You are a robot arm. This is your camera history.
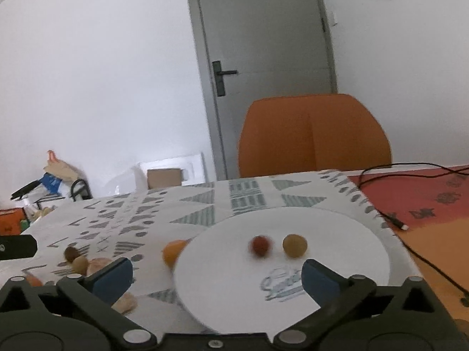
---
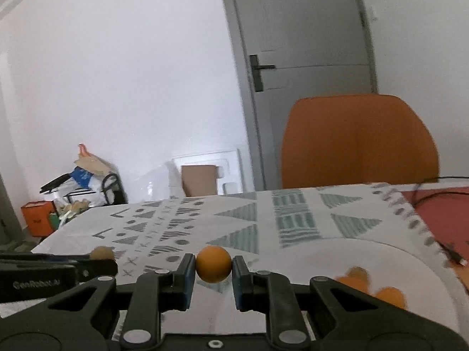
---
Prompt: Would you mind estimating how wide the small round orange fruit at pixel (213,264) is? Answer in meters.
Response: 0.017 metres

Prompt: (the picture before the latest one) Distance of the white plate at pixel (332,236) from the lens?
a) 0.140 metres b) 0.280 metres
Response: b)

